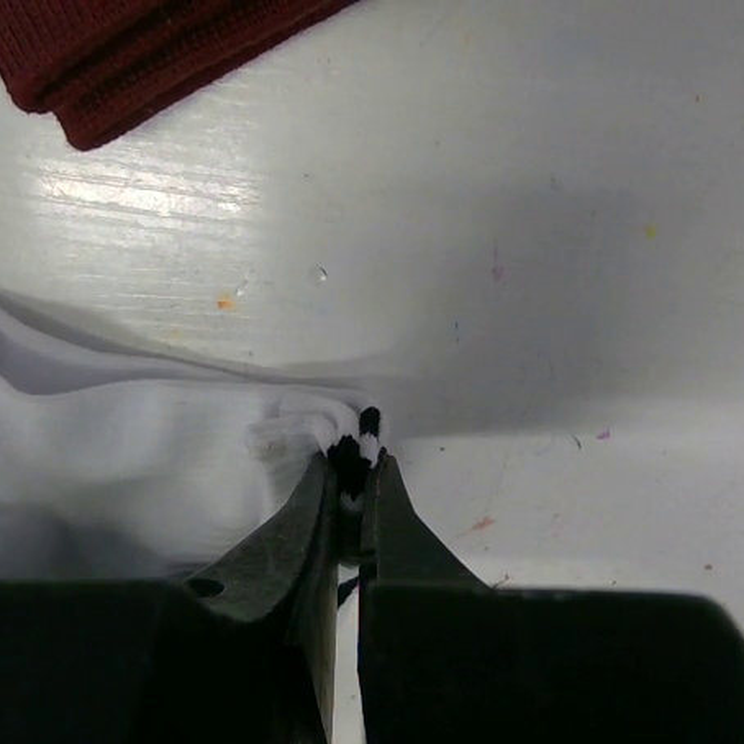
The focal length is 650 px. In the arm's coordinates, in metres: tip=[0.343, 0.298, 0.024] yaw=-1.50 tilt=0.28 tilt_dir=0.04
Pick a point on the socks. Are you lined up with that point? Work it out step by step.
Socks: at (90, 451)
Spot straight below the gripper: (358, 446)
Error right in the picture ≈ -0.064 m
Error up in the picture ≈ 0.000 m
Picture right, in the arm's axes = (cos(yaw), sin(yaw)) = (cos(-1.50), sin(-1.50)) = (0.071, -0.997)
Picture up, in the arm's axes = (-sin(yaw), cos(yaw)) = (0.997, 0.071)
Move = error right · picture right + error up · picture up = -0.064 · (0.071, -0.997) + 0.000 · (0.997, 0.071) = (-0.005, 0.064) m
Goal = tip + move = (0.343, 0.298) + (-0.005, 0.064) = (0.338, 0.362) m
Distance to move = √((-0.005)² + 0.064²) = 0.064 m
Lined up (within 0.02 m)? 0.064 ≥ 0.02, so no
